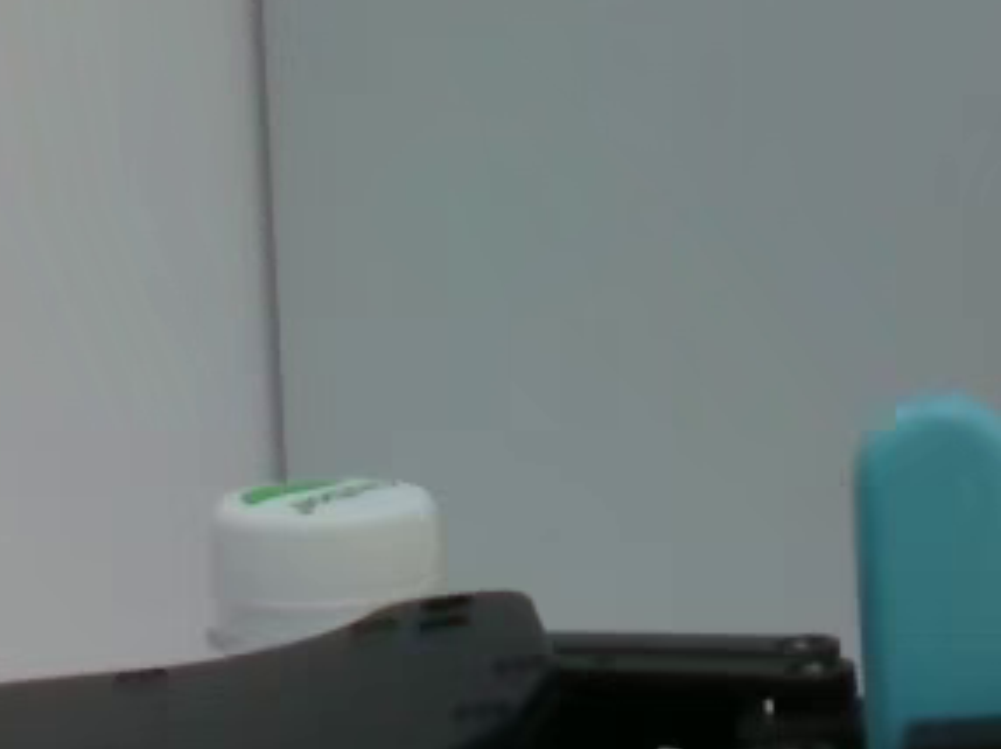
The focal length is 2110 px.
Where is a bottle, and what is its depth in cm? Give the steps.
Pixel: (313, 554)
Edges: (215, 567), (439, 567)
Span in the image = 439 - 215 = 224 px
Physical span ≈ 3.0 cm
Distance = focal length * physical span / span in the image = 2110 * 3.0 / 224 = 28.3 cm
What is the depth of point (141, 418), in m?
0.782
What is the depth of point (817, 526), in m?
0.592
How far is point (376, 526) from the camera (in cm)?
28.6
